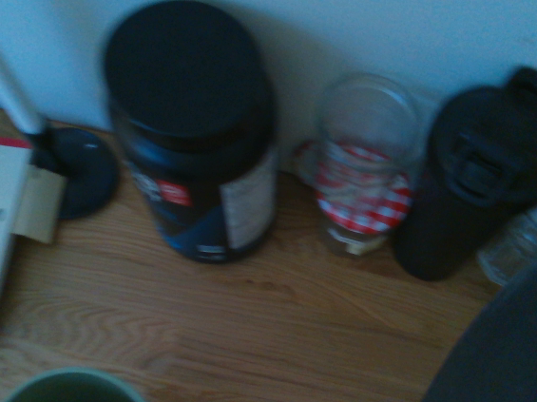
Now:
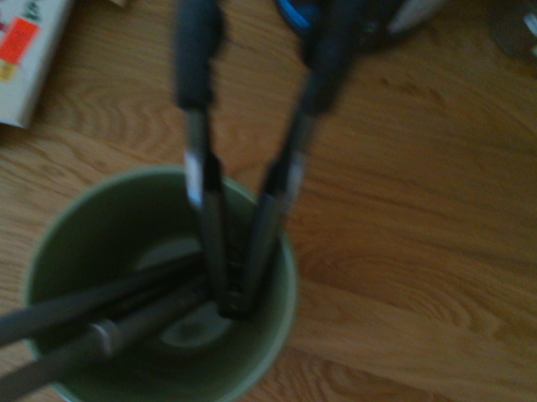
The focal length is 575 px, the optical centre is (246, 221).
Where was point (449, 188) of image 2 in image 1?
[306, 364]
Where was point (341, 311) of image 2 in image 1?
out of view
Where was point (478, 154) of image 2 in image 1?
[327, 336]
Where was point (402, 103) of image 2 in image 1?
[267, 300]
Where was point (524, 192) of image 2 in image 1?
[365, 364]
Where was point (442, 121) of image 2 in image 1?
[298, 312]
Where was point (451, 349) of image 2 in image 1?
out of view
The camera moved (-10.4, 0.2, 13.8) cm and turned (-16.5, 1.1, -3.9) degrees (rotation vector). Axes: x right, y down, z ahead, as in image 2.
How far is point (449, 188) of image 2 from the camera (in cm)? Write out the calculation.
Match in image 1: (306, 364)
Lens distortion: small
Corrected for the turn = (306, 364) rotated by (16.5, -1.1, 3.9) degrees = (289, 199)
Parallax in x = 289 − 449 = -160 px
Pixels from centre = 289 − 246 = 43 px
Depth = (focal length × move right − pixels from centre × move ahead) / parallax = (575 × (-10.4) − 43 × 13.8) / (-160) = (-5980 − 593.4) / (-160) = -6573.4 / (-160) = 41.1 cm
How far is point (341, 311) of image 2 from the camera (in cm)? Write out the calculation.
Match in image 1: out of view, so can't triangulate
Depth ≈ 40.3 cm
